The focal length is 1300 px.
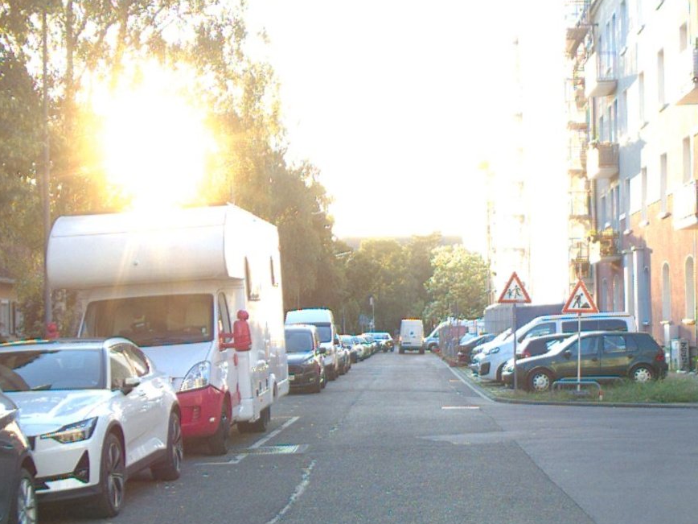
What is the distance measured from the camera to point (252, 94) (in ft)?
102

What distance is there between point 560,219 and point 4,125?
41.4 meters

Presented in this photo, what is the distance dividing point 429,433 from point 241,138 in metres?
13.3

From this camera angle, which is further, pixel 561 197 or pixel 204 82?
pixel 561 197

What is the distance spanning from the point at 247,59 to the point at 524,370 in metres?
9.68

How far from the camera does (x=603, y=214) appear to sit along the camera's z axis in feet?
192

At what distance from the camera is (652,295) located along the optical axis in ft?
153

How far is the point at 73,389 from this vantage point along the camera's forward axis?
11.9 metres

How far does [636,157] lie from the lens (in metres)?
49.4

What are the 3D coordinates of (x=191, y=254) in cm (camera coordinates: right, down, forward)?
(-199, -8, 1670)

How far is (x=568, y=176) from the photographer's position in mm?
59544

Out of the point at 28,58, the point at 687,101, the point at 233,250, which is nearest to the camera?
the point at 233,250

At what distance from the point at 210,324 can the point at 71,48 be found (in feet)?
49.2

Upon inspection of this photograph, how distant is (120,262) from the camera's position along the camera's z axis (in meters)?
16.7

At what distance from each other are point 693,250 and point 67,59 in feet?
64.7

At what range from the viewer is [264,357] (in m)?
19.7

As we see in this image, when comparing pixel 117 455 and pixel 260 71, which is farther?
pixel 260 71

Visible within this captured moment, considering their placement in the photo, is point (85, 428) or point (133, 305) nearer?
point (85, 428)

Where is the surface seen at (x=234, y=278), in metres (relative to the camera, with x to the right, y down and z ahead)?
(-1.48, 0.20, 17.03)

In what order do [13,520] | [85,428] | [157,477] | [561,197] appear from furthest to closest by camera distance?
[561,197]
[157,477]
[85,428]
[13,520]

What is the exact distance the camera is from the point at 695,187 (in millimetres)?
35140

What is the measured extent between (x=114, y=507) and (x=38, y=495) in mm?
1205

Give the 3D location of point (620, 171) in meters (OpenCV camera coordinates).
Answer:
(11.21, -3.56, 53.18)
